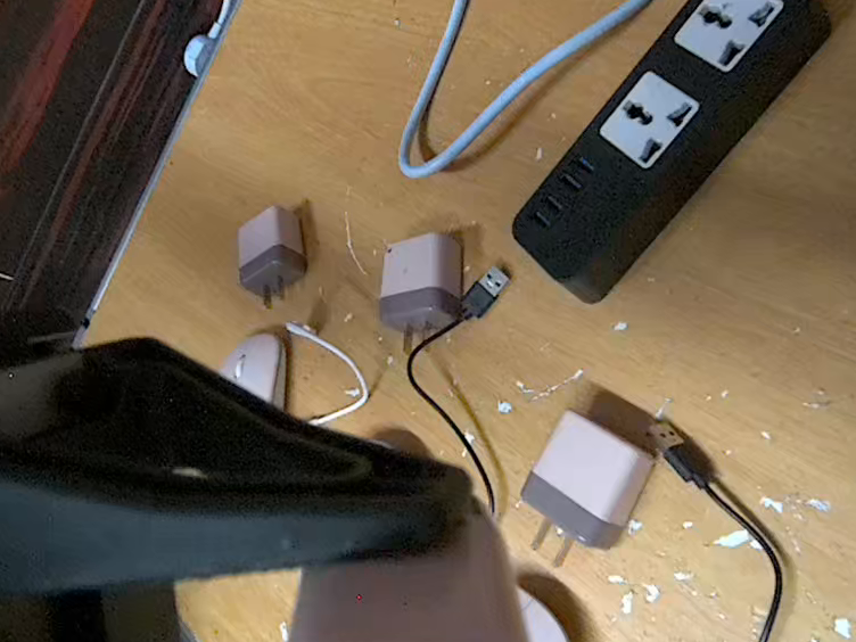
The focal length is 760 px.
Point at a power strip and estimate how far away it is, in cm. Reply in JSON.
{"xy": [749, 29], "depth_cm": 32.7}
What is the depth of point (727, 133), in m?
0.338
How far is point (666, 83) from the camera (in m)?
0.344
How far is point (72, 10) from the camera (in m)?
0.656
